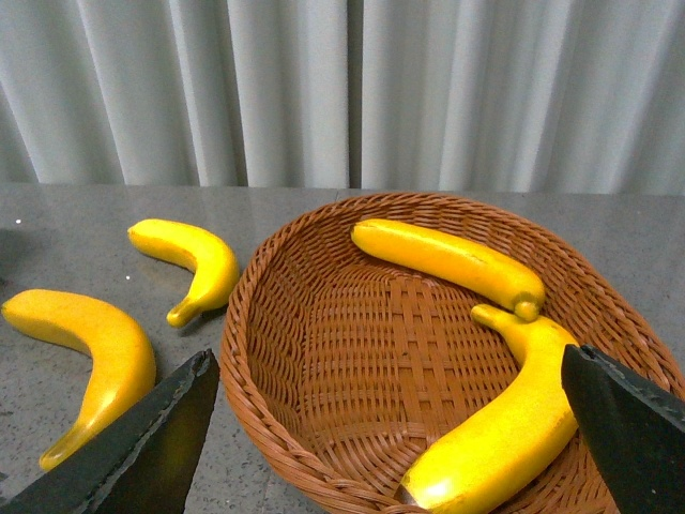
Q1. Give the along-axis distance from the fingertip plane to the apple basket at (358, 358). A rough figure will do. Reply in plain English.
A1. The forward distance from the fingertips along the gripper's pointing direction to the apple basket is 16 centimetres.

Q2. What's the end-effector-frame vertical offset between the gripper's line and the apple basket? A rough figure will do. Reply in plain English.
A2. Aligning the fingers with the apple basket, as seen in the wrist camera, takes a vertical move of 15 centimetres down.

